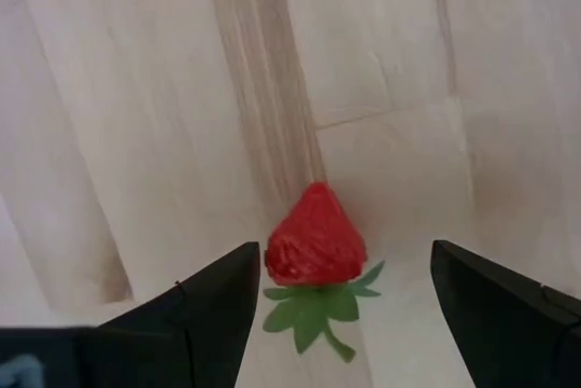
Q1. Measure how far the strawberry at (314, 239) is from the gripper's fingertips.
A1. 0.013 m

